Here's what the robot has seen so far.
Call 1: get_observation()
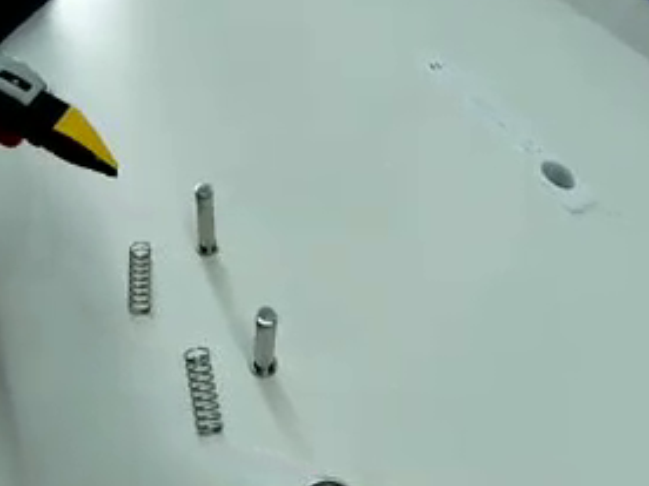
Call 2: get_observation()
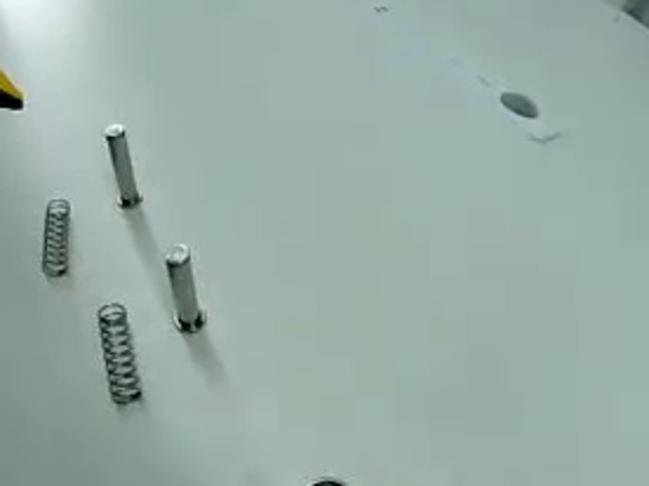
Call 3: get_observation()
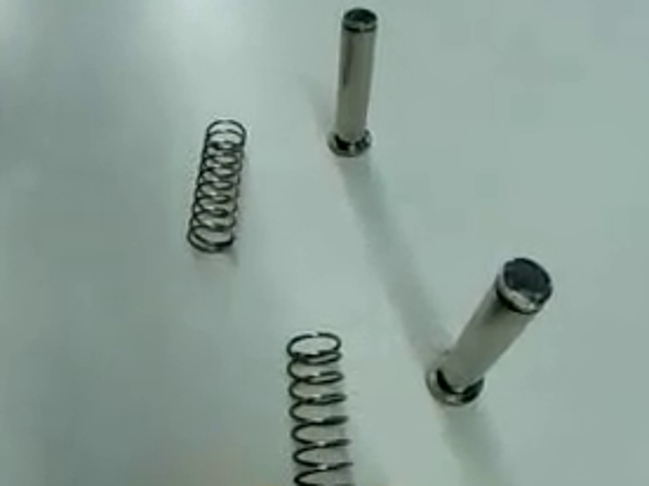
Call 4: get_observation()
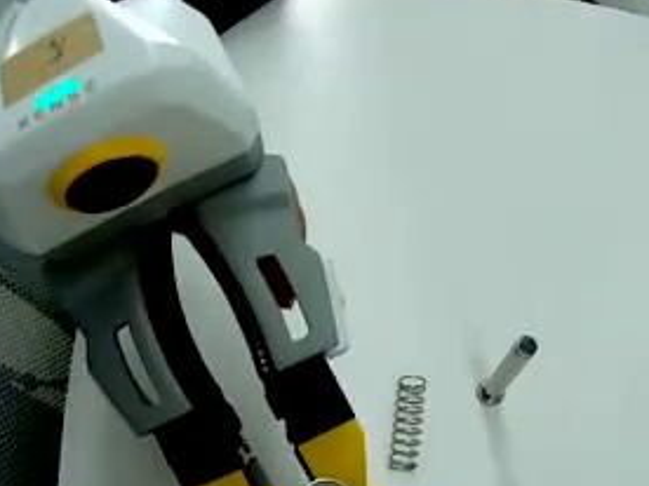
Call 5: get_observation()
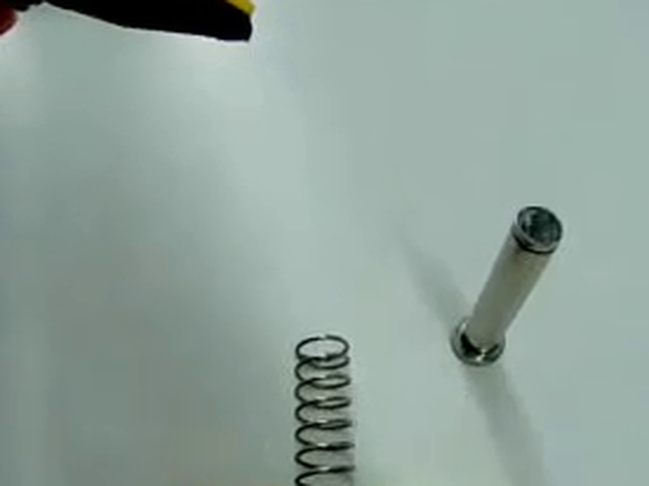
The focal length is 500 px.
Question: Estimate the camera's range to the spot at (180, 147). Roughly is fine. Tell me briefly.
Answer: Somewhere near 0.20 m.

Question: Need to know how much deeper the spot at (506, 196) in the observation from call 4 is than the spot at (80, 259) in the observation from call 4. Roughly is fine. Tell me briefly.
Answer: It's 0.23 m deeper.

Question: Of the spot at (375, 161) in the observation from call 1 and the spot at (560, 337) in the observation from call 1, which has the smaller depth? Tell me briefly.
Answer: I'd say the spot at (560, 337) in the observation from call 1.

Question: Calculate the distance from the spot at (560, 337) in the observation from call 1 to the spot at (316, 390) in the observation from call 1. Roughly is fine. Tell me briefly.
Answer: Somewhere around 0.19 m.

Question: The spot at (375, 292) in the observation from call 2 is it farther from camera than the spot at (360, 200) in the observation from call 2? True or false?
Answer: false

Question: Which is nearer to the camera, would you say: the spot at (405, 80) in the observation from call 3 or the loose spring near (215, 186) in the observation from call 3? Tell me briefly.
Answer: The loose spring near (215, 186) in the observation from call 3 is closest.

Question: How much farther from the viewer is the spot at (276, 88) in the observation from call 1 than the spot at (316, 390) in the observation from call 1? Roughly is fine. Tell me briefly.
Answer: I'd say 0.21 m.

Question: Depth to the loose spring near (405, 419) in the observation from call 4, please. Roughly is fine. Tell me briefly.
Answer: I'd estimate 0.25 m.

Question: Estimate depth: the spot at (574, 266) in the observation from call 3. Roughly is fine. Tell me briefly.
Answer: The camera is 0.16 m from the spot at (574, 266) in the observation from call 3.

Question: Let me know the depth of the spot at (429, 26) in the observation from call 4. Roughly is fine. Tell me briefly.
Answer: About 0.57 m.

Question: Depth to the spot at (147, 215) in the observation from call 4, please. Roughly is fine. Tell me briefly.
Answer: Roughly 0.14 m from the viewpoint.

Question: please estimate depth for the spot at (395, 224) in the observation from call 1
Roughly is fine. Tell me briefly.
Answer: Somewhere near 0.39 m.

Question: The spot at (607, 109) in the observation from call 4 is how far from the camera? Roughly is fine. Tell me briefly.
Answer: Roughly 0.48 m from the viewpoint.

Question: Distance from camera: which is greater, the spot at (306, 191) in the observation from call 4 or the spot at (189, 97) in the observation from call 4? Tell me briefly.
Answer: The spot at (306, 191) in the observation from call 4 sits farther back.

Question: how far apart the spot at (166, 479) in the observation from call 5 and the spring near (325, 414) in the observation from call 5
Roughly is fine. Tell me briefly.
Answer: Straight line: 0.05 m.

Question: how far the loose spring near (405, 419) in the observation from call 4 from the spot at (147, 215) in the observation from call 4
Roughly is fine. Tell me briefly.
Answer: That's roughly 0.18 m.

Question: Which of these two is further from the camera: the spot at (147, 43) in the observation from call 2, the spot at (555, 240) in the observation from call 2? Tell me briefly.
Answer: The spot at (147, 43) in the observation from call 2 sits farther back.

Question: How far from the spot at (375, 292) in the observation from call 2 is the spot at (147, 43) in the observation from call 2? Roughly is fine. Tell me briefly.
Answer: Close to 0.34 m.

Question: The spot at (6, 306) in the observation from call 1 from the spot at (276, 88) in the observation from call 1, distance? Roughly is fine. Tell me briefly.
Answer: It comes to 0.34 m.

